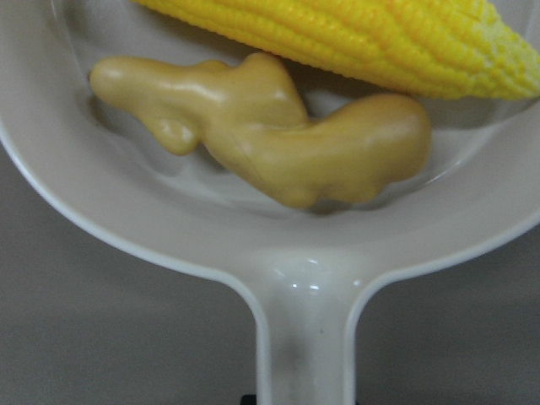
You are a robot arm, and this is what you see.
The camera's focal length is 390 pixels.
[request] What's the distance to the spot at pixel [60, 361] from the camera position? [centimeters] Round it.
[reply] 20 centimeters.
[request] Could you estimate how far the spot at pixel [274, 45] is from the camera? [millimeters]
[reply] 151 millimeters.
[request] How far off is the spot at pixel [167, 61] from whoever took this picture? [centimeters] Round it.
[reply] 17 centimeters.
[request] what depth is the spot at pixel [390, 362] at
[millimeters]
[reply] 211 millimeters.
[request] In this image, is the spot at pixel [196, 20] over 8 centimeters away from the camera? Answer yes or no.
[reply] Yes.
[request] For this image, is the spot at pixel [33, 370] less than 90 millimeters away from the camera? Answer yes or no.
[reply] No.
